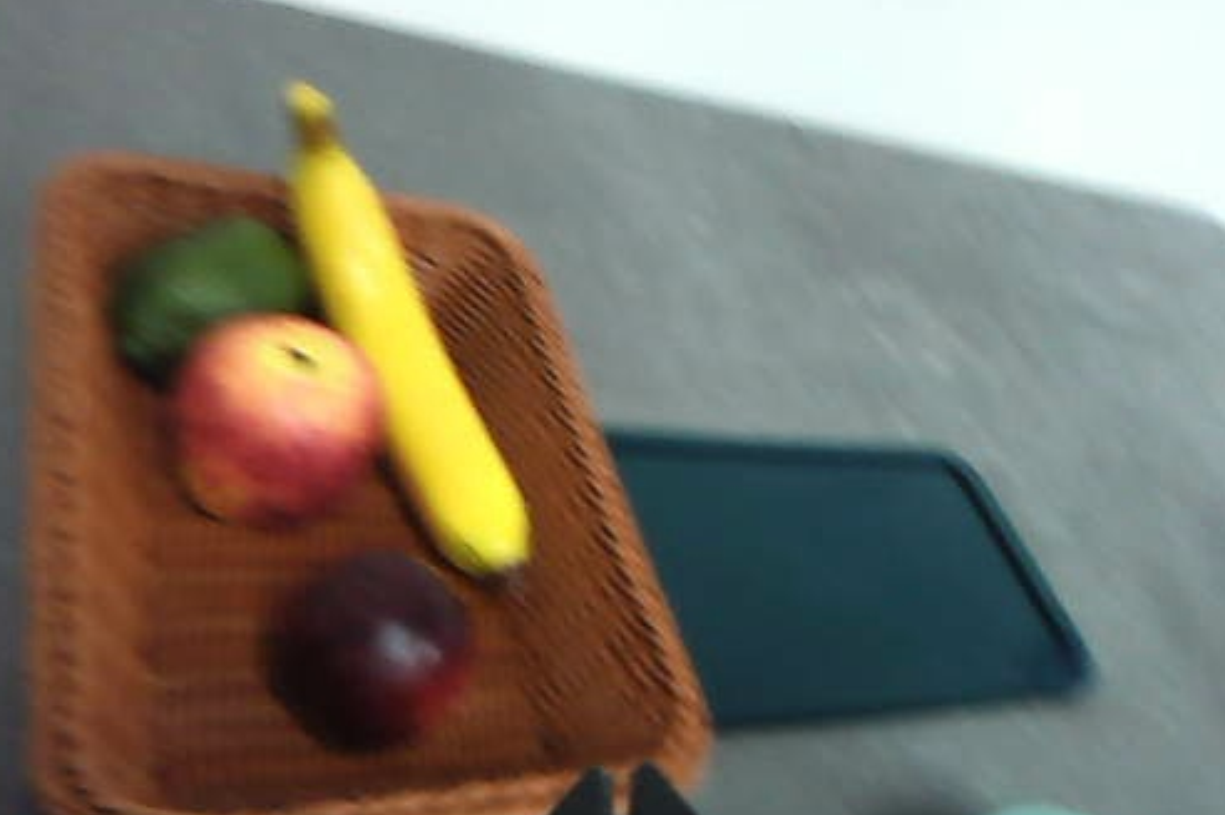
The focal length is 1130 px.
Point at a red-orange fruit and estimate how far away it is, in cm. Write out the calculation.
Pixel: (272, 416)
Edges: (176, 424), (381, 406)
Apparent span = sqrt((381 - 176)^2 + (424 - 406)^2) = 206 px
Real span ≈ 6.7 cm
Depth = focal length * real span / apparent span = 1130 * 6.7 / 206 = 36.8 cm
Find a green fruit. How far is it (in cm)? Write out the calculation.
Pixel: (209, 289)
Edges: (115, 337), (291, 244)
Apparent span = sqrt((291 - 115)^2 + (337 - 244)^2) = 199 px
Real span ≈ 7.3 cm
Depth = focal length * real span / apparent span = 1130 * 7.3 / 199 = 41.5 cm
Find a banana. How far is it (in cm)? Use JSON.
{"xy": [398, 341], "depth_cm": 43.3}
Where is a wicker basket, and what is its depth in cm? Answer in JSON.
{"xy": [108, 764], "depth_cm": 29.5}
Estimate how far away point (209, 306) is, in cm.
40.7
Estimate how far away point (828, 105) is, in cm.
88.1
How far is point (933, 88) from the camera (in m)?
0.898
